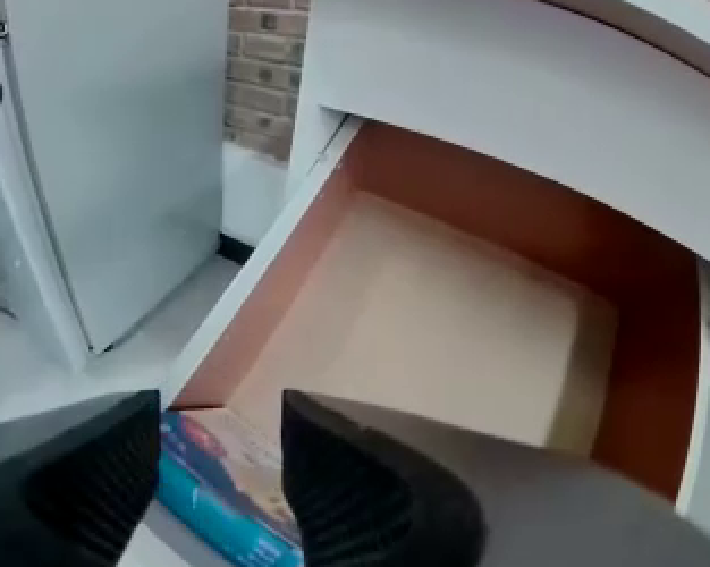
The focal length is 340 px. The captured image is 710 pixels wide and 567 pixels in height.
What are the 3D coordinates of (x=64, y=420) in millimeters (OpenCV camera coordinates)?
(-63, 36, 59)

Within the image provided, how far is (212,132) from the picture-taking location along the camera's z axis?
68.6 cm

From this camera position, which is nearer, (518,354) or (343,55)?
(343,55)

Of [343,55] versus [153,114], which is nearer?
[343,55]

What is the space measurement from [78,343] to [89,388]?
12.3cm

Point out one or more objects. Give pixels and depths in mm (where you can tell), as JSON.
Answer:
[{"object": "open wooden drawer", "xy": [475, 311], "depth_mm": 298}, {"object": "flat blue box", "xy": [237, 511]}]

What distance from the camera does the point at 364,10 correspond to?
0.472 feet

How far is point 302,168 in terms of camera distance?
213 mm

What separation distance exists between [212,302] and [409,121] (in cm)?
78.8

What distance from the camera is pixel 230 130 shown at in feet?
2.547

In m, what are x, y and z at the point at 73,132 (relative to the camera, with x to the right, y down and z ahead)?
(-0.379, -0.209, 0.335)

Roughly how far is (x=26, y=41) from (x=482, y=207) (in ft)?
1.701

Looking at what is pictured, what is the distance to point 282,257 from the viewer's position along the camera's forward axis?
0.687ft

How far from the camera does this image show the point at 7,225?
1.035 feet

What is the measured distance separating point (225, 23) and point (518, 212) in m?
0.665

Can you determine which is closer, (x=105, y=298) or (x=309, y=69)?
(x=309, y=69)

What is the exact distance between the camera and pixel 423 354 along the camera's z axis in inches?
10.89

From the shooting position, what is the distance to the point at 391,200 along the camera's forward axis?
0.328 m
